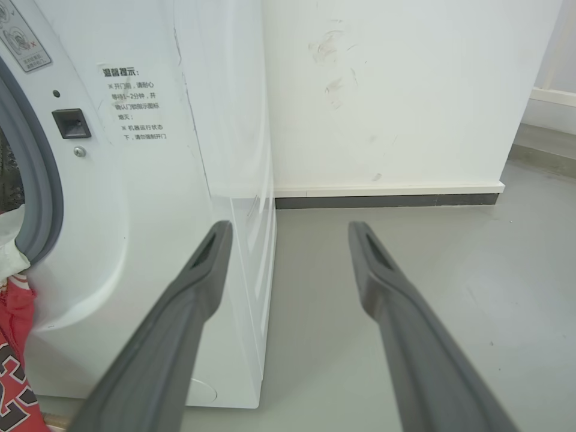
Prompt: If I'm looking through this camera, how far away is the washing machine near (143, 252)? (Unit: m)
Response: approx. 0.26 metres

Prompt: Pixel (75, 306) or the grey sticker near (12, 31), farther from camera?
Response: pixel (75, 306)

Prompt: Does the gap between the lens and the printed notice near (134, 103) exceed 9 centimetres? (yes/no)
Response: yes

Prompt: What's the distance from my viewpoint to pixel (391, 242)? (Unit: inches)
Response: approx. 31 inches

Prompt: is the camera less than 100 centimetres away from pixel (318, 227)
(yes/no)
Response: yes

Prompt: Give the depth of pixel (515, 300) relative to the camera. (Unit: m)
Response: approx. 0.63 metres

